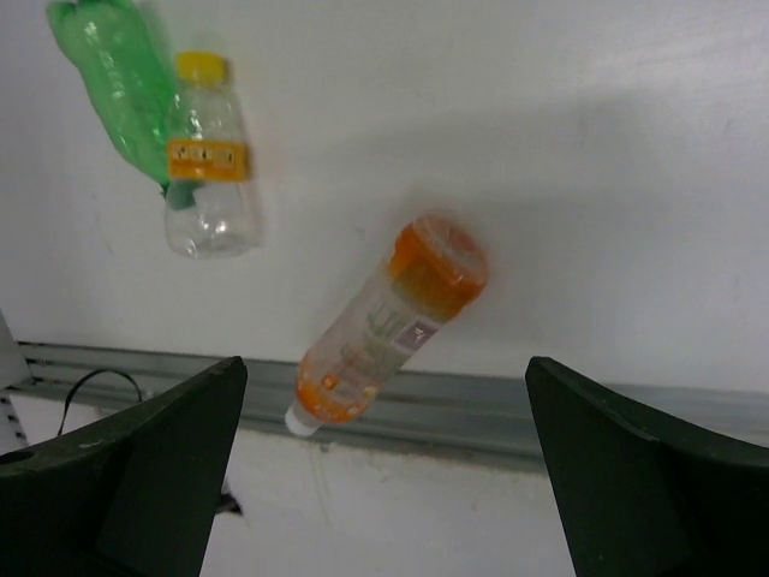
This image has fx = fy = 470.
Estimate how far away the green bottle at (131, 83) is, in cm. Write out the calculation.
True size ≈ 6.0 cm
Endpoints: (93, 105), (163, 66)
Apparent size = √((163 - 93)² + (105 - 66)²) = 80 px
Depth = focal length × true size / apparent size = 470 × 6.0 / 80 = 35.2 cm
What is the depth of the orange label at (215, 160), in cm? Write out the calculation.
True size ≈ 5.6 cm
Endpoints: (167, 158), (247, 162)
Apparent size = √((247 - 167)² + (162 - 158)²) = 80 px
Depth = focal length × true size / apparent size = 470 × 5.6 / 80 = 32.9 cm
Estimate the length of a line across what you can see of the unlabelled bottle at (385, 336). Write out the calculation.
True size ≈ 5.4 cm
Endpoints: (351, 303), (407, 358)
Apparent size = √((407 - 351)² + (358 - 303)²) = 78 px
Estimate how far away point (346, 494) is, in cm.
45.4
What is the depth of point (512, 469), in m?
0.368
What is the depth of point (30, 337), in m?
0.614
